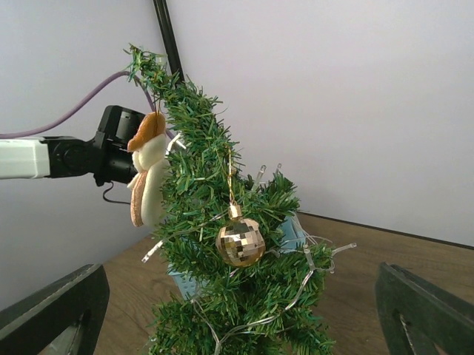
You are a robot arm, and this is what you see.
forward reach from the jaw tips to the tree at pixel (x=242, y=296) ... 11.5cm.
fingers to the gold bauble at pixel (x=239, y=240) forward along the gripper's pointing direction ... 9.6cm.
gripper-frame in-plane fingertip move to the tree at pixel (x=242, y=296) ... Right 0.3cm; down 13.2cm.
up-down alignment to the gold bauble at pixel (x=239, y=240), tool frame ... Down 5.7cm.
